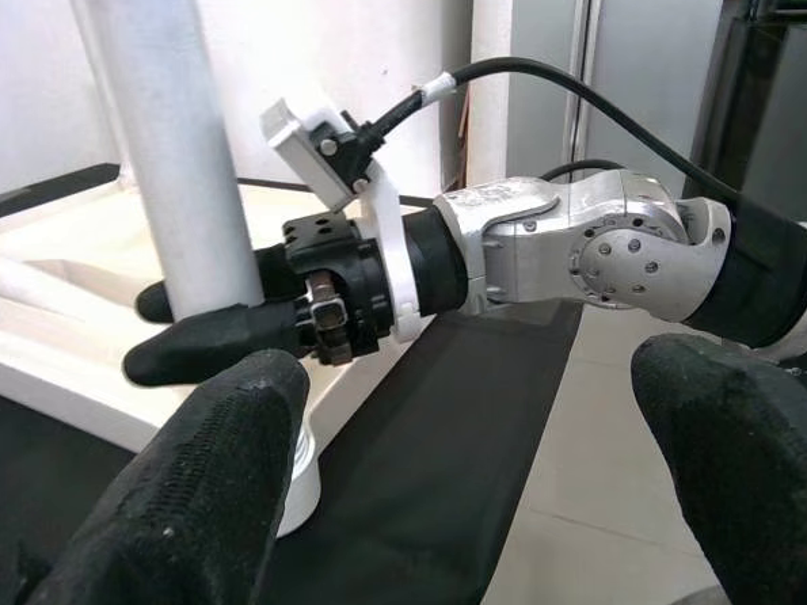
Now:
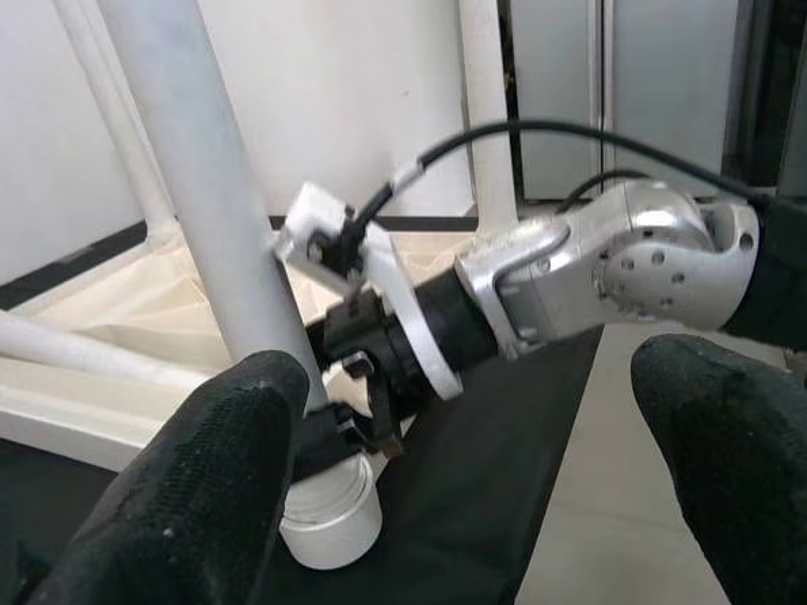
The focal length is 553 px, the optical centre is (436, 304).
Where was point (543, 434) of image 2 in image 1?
[517, 424]
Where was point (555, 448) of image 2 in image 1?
[529, 439]
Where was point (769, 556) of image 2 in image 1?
on the gripper
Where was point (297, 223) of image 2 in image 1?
moved
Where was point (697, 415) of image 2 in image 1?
on the gripper
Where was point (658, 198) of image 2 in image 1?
moved
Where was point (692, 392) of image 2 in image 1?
on the gripper
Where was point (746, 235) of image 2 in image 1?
moved
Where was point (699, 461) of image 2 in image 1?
on the gripper
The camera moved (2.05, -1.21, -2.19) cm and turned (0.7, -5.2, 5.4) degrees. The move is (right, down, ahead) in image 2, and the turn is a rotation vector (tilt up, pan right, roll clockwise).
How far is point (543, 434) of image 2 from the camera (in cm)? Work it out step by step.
Same point in image 1: (517, 424)
Lens distortion: small
With the camera's turn undone = (517, 424) rotated by (-0.7, 5.2, -5.4) degrees = (581, 423)
Disparity in x = 581 - 543 = 38 px
Pixels from centre = 581 - 436 = 145 px
Depth = (focal length × move right - pixels from centre × move ahead) / disparity = (553 × 2.05 - 145 × (-2.19)) / 38 = (1133.65 - (-317.55)) / 38 = 1451.2 / 38 = 38.2 cm
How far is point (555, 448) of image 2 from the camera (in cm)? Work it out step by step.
Same point in image 1: (529, 439)
Lens distortion: small
With the camera's turn undone = (529, 439) rotated by (-0.7, 5.2, -5.4) degrees = (595, 437)
Disparity in x = 595 - 555 = 40 px
Pixels from centre = 595 - 436 = 159 px
Depth = (focal length × move right - pixels from centre × move ahead) / disparity = (553 × 2.05 - 159 × (-2.19)) / 40 = (1133.65 - (-348.21)) / 40 = 1481.86 / 40 = 37.0 cm
